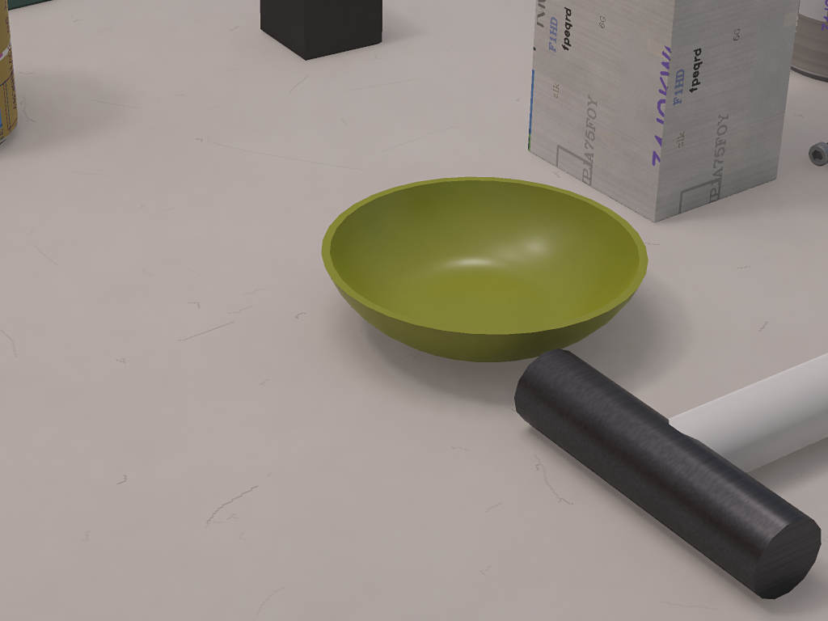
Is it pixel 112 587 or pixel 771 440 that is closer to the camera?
pixel 112 587

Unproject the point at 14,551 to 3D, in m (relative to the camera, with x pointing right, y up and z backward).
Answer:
(-0.118, -0.071, -0.568)

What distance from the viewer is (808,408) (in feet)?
1.983

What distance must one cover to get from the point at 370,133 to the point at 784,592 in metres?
0.331

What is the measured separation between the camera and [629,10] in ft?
2.389

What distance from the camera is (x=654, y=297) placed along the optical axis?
70.4 centimetres

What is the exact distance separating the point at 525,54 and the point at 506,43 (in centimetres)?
1.6

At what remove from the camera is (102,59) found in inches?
34.74

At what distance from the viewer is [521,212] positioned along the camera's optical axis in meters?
0.718

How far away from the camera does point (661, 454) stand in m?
0.574

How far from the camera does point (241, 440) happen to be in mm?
620

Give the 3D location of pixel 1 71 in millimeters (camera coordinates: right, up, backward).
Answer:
(-168, 97, -785)

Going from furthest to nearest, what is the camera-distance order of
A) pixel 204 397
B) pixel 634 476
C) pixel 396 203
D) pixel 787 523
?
pixel 396 203 → pixel 204 397 → pixel 634 476 → pixel 787 523

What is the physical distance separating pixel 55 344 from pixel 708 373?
0.226m

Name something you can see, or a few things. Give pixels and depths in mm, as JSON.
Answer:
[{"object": "bowl", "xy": [483, 266], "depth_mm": 712}]

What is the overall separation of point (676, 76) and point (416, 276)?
0.125m

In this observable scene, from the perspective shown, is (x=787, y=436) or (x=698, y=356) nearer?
(x=787, y=436)

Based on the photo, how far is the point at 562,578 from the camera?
0.562 m
